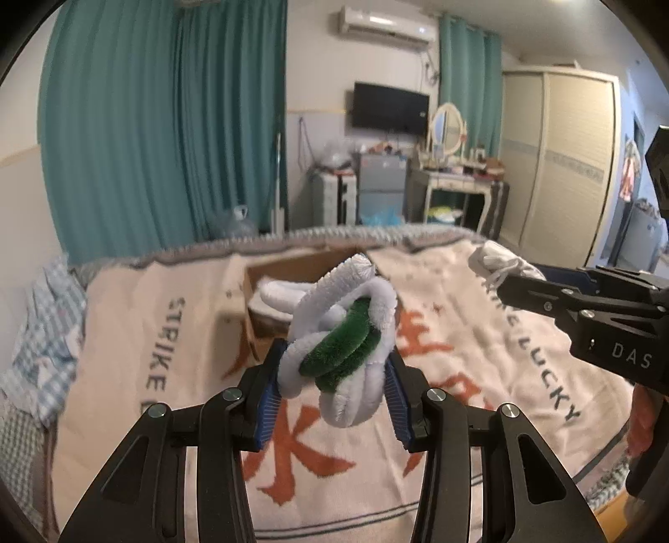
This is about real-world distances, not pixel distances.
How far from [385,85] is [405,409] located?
2471 mm

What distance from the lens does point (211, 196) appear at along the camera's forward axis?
2051 millimetres

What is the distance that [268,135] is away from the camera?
75.39 inches

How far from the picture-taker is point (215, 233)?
6.783ft

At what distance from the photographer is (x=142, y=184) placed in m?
1.15

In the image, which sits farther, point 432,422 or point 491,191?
point 491,191

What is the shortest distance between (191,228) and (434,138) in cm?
237.9

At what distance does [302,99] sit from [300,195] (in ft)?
2.87

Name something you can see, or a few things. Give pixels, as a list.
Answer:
- wardrobe [560, 167]
- checked cloth [38, 318]

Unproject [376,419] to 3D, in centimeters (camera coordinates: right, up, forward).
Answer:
(6.0, -18.7, 30.6)

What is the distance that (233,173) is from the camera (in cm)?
199.8

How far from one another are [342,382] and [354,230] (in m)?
0.71

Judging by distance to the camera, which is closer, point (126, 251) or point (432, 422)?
point (432, 422)

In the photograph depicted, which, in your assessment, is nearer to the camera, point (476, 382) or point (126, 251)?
point (476, 382)

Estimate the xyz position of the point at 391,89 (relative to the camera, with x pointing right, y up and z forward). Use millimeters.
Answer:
(520, 1649, 1727)

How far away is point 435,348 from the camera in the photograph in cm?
41.5

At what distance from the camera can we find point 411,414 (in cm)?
7.0

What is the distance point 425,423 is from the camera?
0.07m
